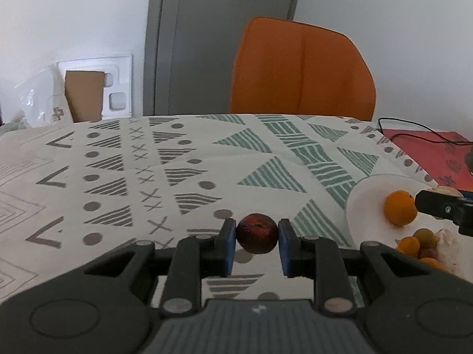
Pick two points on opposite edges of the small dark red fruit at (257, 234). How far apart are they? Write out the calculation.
Actual span ~ 2.1 cm
Opposite edges: (257, 213), (257, 254)
Span in pixels = 254 - 213 = 41 px
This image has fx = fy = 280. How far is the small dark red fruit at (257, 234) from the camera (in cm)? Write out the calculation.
Depth = focal length * actual span / span in pixels = 280 * 2.1 / 41 = 14.3 cm
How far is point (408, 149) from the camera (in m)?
0.514
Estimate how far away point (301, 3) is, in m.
1.471
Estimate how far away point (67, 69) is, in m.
1.186
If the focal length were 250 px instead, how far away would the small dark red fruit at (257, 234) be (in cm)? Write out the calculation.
Depth = focal length * actual span / span in pixels = 250 * 2.1 / 41 = 12.8 cm
